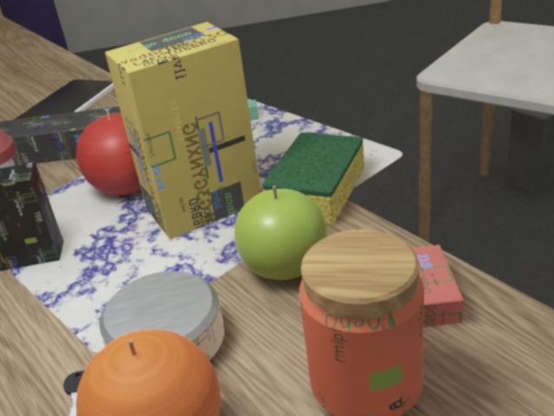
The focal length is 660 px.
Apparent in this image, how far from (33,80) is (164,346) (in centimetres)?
71.9

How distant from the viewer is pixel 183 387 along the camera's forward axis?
1.169 ft

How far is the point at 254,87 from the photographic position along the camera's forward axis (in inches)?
108.35

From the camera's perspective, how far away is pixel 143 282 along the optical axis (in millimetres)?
484

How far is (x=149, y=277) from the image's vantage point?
48.7cm

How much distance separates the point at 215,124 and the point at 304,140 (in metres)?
0.113

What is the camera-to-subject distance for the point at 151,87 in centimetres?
51.3

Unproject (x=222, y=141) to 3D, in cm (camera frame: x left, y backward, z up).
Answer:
(4.7, -56.7, 5.7)

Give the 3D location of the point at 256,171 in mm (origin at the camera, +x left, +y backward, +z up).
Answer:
(19, -599, 33)

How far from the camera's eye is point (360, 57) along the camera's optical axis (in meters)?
2.880

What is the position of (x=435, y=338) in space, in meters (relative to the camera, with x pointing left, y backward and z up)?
(-0.108, -0.455, -0.089)

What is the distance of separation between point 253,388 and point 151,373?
0.100 m

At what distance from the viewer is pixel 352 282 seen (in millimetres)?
359

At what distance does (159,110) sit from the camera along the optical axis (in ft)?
1.722

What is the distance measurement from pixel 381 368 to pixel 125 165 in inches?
13.43

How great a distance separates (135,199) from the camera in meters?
0.650

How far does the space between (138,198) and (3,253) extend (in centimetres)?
14.1
